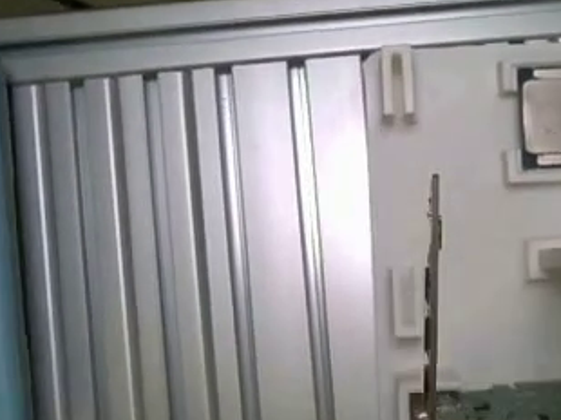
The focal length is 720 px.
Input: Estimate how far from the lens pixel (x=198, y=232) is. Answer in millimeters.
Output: 393 millimeters or so.
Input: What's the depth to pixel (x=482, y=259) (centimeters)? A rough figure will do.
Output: Somewhere near 36 centimeters.
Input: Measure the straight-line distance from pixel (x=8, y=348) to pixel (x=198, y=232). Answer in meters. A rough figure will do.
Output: Estimated: 0.11 meters.
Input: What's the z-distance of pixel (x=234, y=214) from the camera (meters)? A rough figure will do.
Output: 0.39 meters or so.
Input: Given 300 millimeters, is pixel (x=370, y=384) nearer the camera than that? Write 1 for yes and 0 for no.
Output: 0
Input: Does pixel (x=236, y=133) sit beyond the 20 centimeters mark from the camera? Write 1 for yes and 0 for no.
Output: 1
